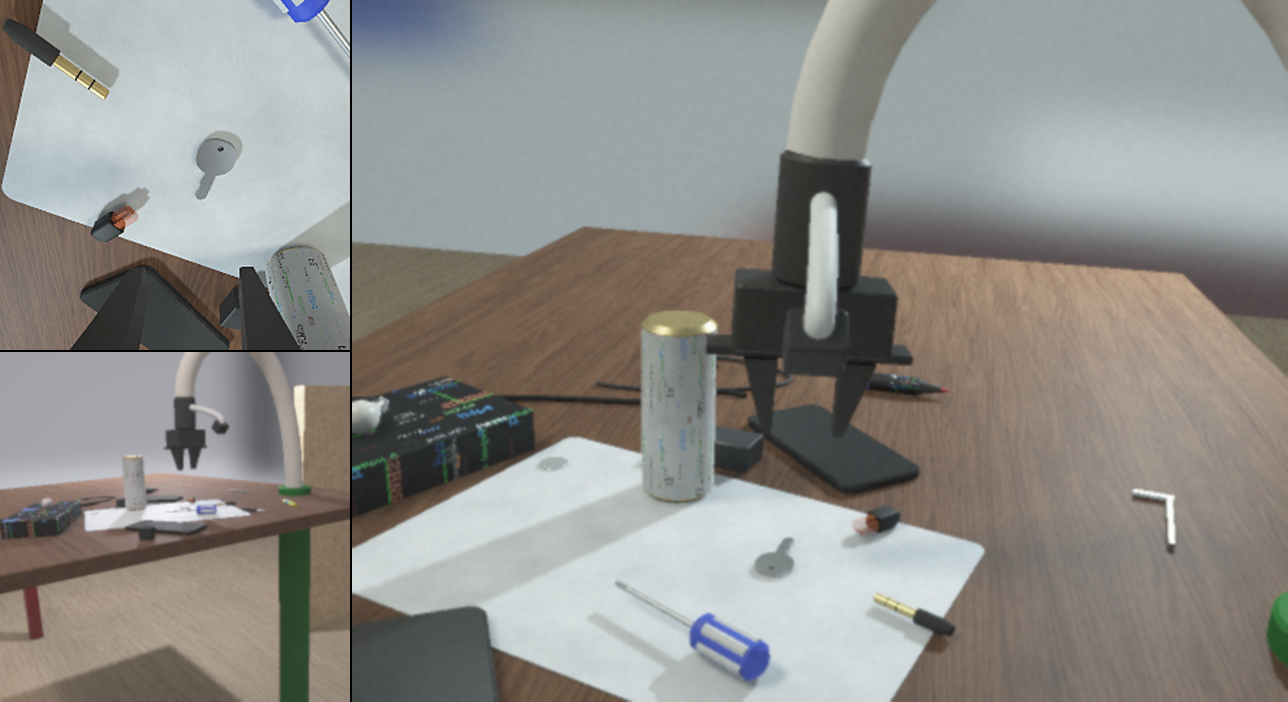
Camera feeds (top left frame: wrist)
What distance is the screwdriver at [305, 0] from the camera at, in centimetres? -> 13.8 centimeters
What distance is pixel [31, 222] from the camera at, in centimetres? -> 25.5 centimeters
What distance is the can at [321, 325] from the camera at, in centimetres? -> 19.1 centimeters
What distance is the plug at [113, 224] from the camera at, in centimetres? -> 23.3 centimeters
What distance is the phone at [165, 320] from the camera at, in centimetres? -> 30.9 centimeters
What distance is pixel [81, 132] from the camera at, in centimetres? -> 20.7 centimeters
